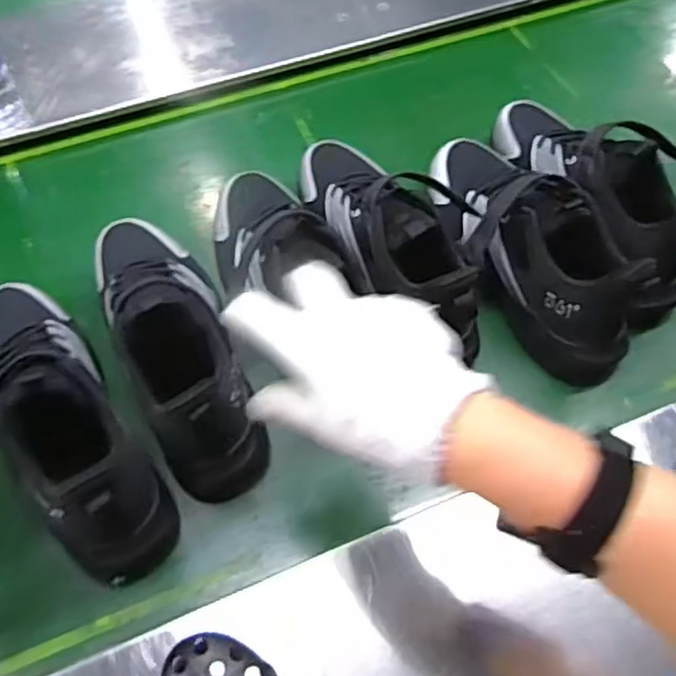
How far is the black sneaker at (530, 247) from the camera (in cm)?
61.6
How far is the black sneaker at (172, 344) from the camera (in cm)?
54.8
